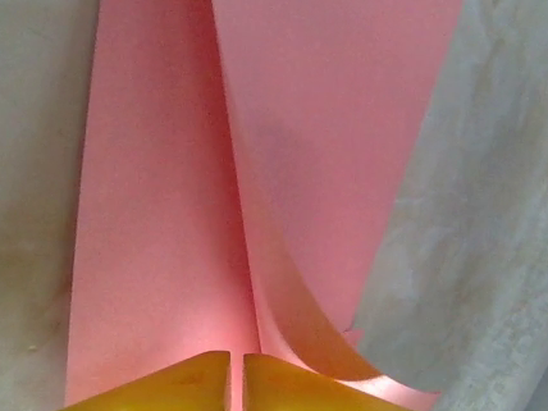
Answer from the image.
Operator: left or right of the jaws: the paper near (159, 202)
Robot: Left
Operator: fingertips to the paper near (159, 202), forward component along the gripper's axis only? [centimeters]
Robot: Approx. 0.7 centimeters
